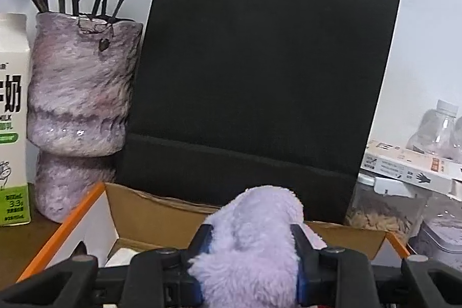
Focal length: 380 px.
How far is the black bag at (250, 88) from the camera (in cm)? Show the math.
Real span: about 24.9 cm
Endpoints: (138, 64), (374, 115)
Apparent span = sqrt((374 - 138)^2 + (115 - 64)^2) = 241 px
Distance = focal length * real span / apparent span = 380 * 24.9 / 241 = 39.3 cm
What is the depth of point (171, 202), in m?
0.388
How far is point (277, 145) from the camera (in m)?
0.397
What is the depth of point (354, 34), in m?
0.367
